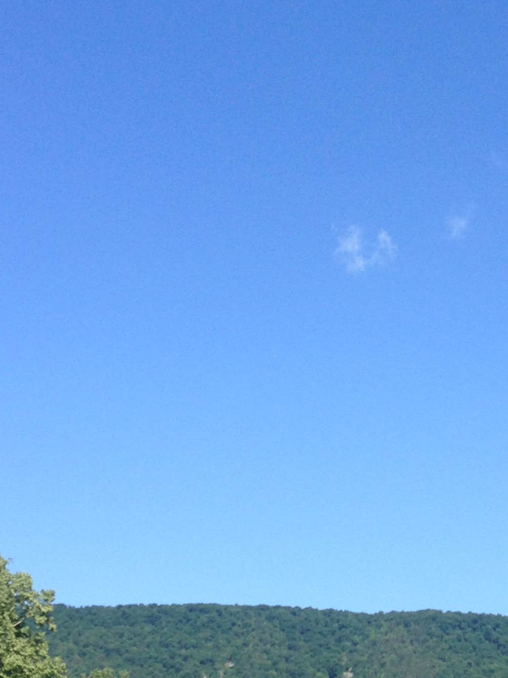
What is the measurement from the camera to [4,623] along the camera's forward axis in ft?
217

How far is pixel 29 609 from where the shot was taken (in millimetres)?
70941

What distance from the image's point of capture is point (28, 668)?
66.1 metres

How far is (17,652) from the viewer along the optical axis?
6575cm
